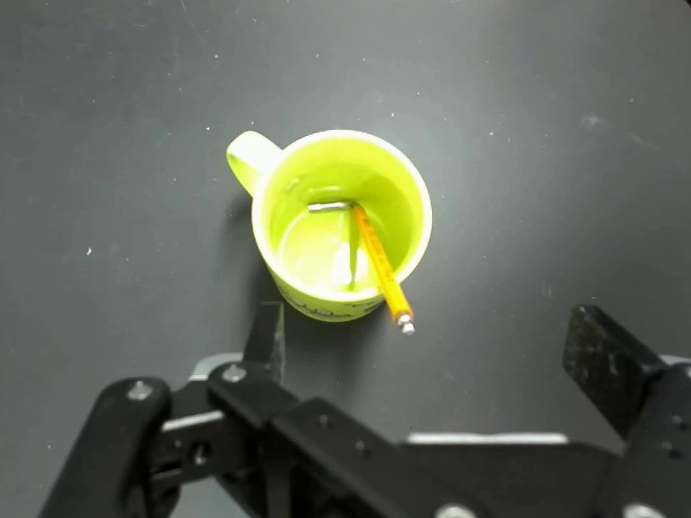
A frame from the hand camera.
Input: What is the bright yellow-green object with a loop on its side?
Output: It is a mug with a handle.
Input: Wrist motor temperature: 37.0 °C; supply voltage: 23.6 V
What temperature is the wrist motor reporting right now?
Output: The wrist motor is reporting 37.0 °C.
Input: What's the camera depth reading for the orange pencil at [379, 262]? (Unit: inches)
Output: 9.9 in
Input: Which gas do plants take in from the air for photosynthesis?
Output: Carbon dioxide
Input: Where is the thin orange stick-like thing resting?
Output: It is resting inside the yellow-green mug, with one end sticking out over the rim.
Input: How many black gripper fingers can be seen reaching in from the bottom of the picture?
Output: Two fingers
